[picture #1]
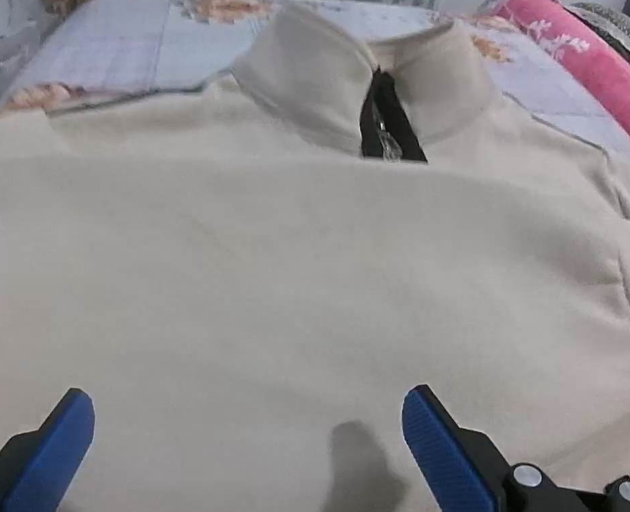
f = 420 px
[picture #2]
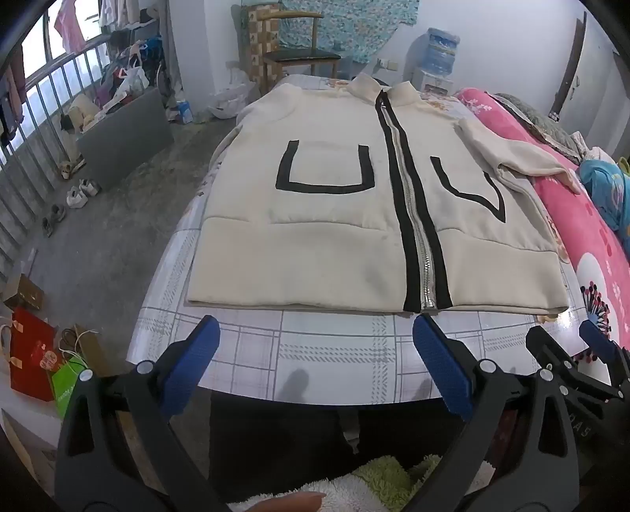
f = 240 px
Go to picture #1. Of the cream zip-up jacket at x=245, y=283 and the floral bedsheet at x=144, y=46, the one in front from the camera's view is the cream zip-up jacket.
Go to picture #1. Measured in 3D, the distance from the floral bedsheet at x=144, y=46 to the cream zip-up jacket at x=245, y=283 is 10.1 inches.
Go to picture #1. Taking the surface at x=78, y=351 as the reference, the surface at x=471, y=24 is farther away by 13.1 inches.
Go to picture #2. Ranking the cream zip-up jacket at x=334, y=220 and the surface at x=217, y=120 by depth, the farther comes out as the surface at x=217, y=120.
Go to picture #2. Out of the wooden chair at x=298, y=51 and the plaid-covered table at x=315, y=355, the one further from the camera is the wooden chair.
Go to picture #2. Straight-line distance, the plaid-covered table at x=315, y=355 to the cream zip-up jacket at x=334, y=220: 5.6 inches.
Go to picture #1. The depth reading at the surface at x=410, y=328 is 5.4 inches.
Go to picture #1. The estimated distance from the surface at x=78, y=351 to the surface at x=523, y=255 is 7.1 inches.
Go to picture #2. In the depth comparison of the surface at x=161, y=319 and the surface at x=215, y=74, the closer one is the surface at x=161, y=319.
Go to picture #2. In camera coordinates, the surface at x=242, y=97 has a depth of 52.4 inches.
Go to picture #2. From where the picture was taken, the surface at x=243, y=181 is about 11.2 inches away.
